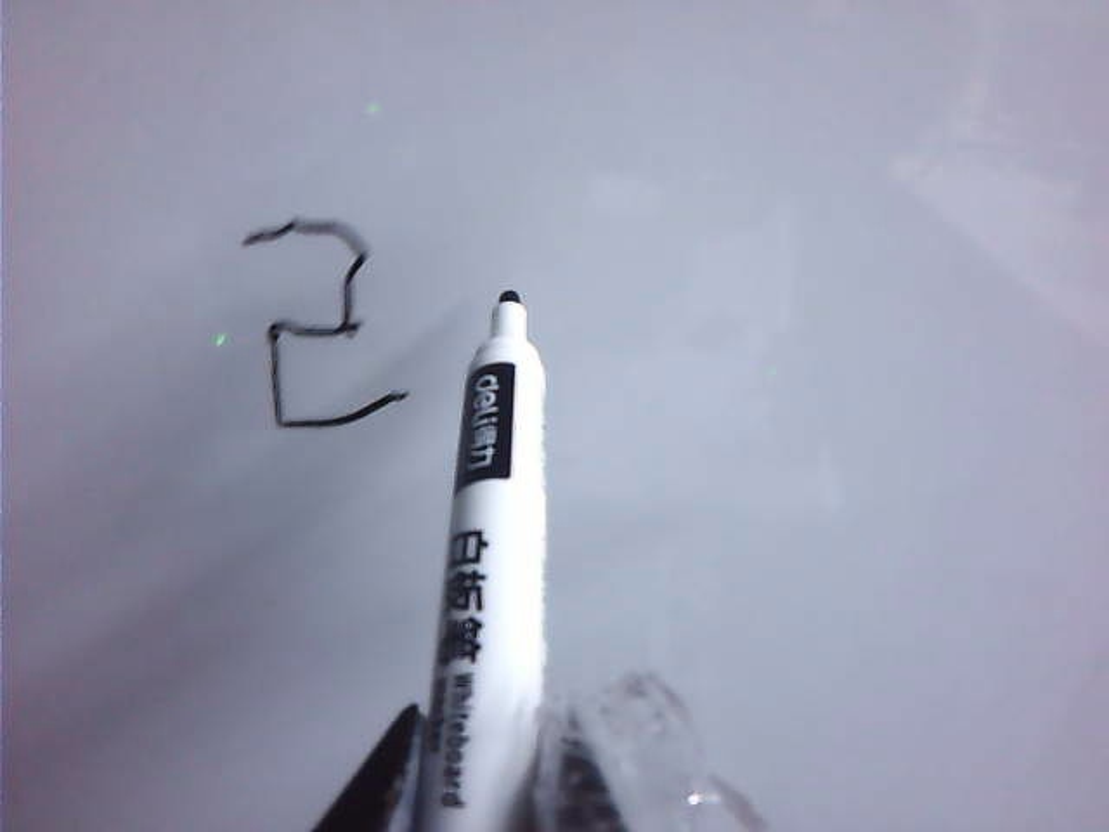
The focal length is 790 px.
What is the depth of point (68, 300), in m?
0.227
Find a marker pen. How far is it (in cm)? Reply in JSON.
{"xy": [489, 555], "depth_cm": 11.2}
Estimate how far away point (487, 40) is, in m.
0.184
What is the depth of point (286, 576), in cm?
27.5
